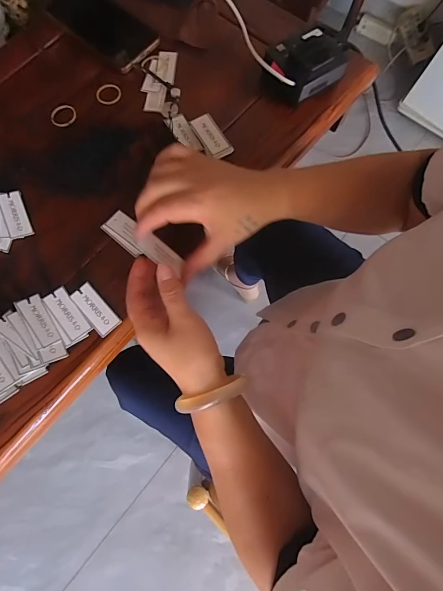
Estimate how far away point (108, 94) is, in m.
0.44
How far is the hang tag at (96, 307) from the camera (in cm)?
36.1
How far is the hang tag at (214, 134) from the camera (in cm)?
40.6
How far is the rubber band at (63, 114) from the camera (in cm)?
43.4
